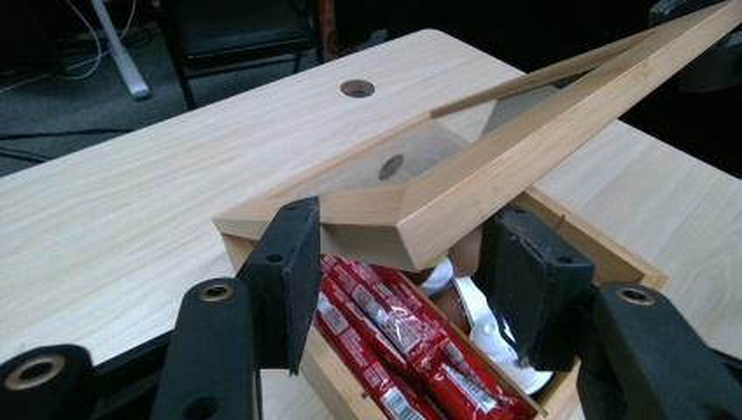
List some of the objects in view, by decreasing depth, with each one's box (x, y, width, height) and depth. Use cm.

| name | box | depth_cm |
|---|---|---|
| black chair | [158, 0, 160, 108] | 105.4 |
| white plastic object | [453, 276, 39, 51] | 26.2 |
| red snack packet | [320, 276, 100, 111] | 24.9 |
| white plastic object | [469, 312, 84, 84] | 23.5 |
| red snack packet | [320, 256, 123, 112] | 22.1 |
| red snack packet | [313, 292, 128, 128] | 21.3 |
| red snack packet | [422, 357, 92, 63] | 20.8 |

